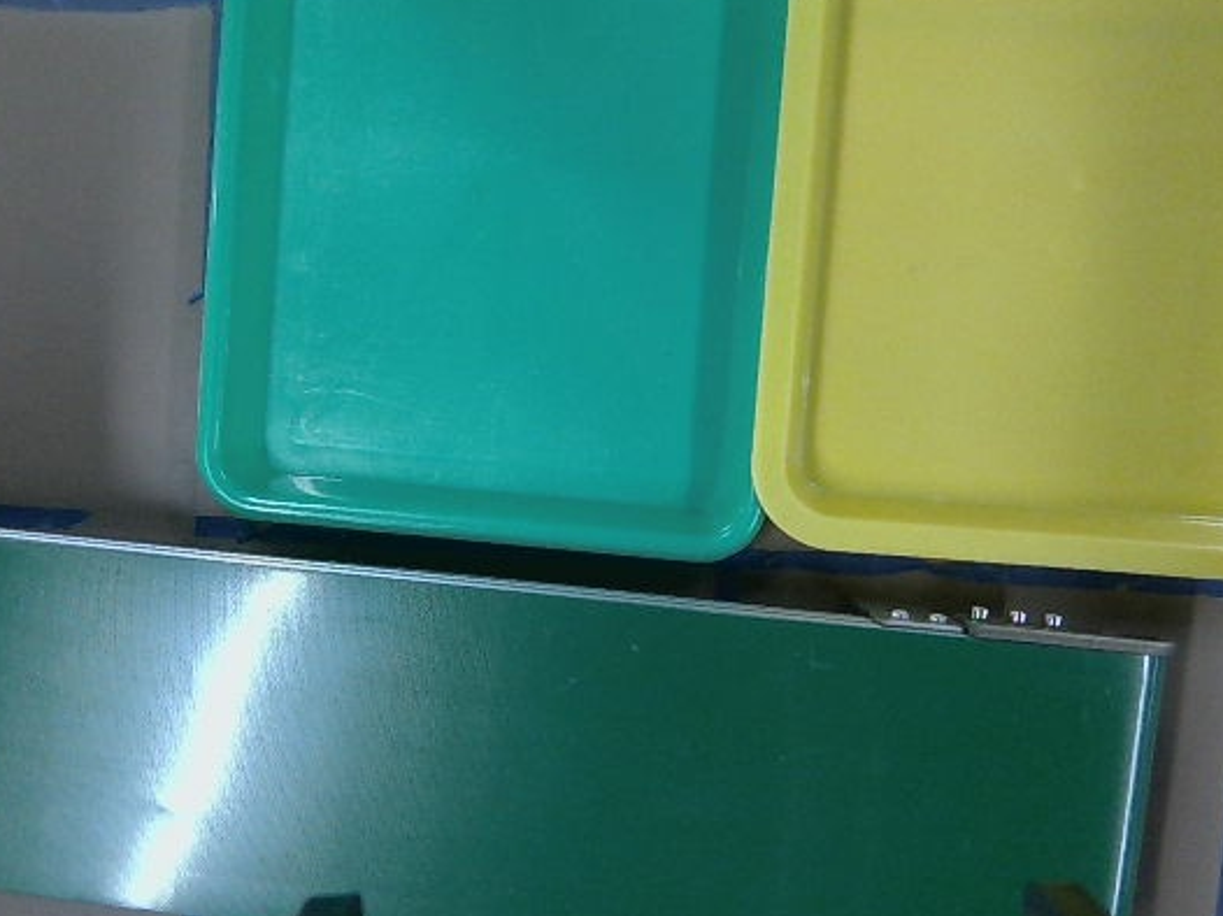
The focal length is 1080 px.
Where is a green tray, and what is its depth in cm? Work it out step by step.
Pixel: (496, 173)
Endpoints: (212, 235), (764, 264)
Size in pixels = √((764 − 212)² + (264 − 235)²) = 553 px
Physical size ≈ 24.1 cm
Distance from the camera = focal length × physical size ÷ size in pixels = 1080 × 24.1 ÷ 553 = 47.1 cm
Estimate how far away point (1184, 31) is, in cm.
45.9
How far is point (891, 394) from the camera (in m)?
0.48
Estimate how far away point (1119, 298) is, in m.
0.47
